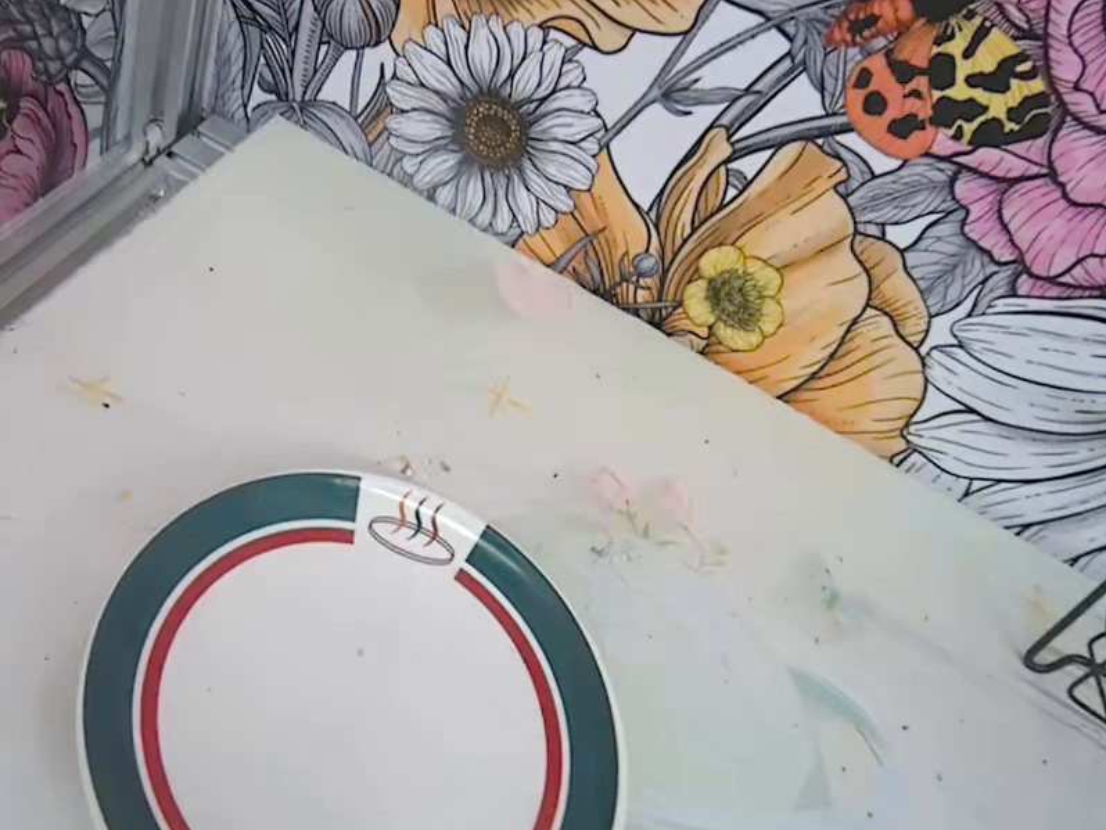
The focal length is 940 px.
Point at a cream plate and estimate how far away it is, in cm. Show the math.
Location: (344, 692)
Endpoints: (100, 822), (604, 683)
Size in pixels = sqrt((604 - 100)**2 + (822 - 683)**2) = 523 px
True size ~ 17.4 cm
Depth = focal length * true size / size in pixels = 940 * 17.4 / 523 = 31.3 cm
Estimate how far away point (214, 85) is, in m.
0.58
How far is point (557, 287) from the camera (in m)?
0.56
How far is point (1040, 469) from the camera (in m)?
0.54
